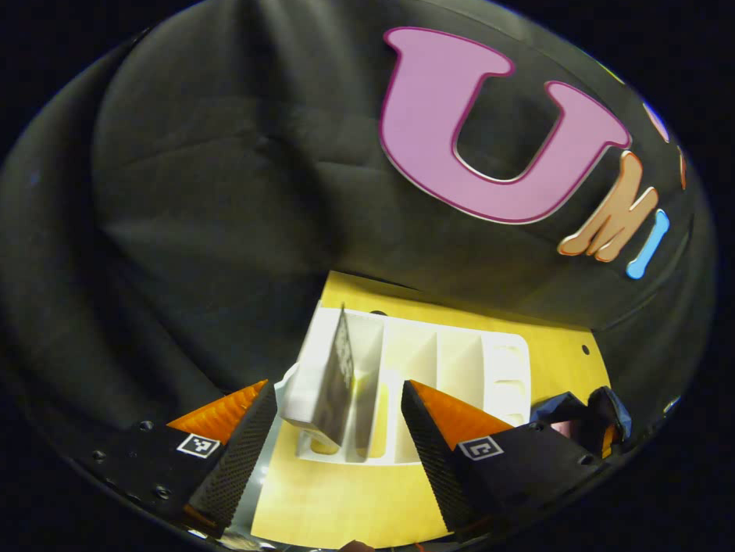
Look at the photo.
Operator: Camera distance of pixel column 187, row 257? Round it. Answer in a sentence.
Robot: The estimated depth of pixel column 187, row 257 from the camera is 13 inches.
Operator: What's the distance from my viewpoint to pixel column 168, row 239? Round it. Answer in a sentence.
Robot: The camera sees pixel column 168, row 239 at a depth of 11 inches.
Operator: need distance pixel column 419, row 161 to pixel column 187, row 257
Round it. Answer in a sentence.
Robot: Measured point to point, pixel column 419, row 161 and pixel column 187, row 257 are 15 inches apart.
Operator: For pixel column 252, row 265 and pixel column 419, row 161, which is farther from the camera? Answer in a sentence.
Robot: Out of pixel column 252, row 265 and pixel column 419, row 161, the one further from the camera is pixel column 252, row 265.
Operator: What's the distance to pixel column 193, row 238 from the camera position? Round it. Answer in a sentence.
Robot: The depth at pixel column 193, row 238 is 13 inches.
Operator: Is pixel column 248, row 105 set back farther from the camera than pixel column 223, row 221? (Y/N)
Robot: N
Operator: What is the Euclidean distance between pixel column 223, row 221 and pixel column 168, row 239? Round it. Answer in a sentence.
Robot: A straight line from pixel column 223, row 221 to pixel column 168, row 239 would be 4 inches long.
